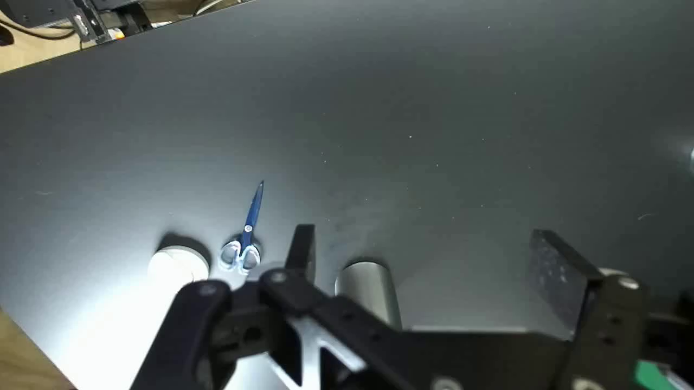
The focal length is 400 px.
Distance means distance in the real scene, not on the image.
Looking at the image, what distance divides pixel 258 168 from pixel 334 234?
0.155 m

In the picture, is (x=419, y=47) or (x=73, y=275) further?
(x=73, y=275)

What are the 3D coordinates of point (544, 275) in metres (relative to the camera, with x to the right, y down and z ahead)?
(0.073, 0.029, 0.148)

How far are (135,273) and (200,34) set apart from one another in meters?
0.384

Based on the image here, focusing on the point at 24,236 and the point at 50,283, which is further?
the point at 50,283

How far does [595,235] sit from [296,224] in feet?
1.578

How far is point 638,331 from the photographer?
8.8 cm

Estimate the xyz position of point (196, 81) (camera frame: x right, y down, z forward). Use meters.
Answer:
(-0.189, -0.143, 0.491)

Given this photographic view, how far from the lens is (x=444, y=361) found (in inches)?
3.03

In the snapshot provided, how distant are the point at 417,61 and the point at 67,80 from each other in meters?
0.428

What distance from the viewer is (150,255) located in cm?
60.9

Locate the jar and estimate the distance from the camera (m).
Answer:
[366, 287], 0.603 m

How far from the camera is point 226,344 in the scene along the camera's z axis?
11.1 cm

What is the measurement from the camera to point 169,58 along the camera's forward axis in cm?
47.7

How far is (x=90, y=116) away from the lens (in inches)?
19.82

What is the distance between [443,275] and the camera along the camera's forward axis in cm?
66.7

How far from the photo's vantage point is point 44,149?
51.9cm

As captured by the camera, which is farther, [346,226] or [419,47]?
[346,226]
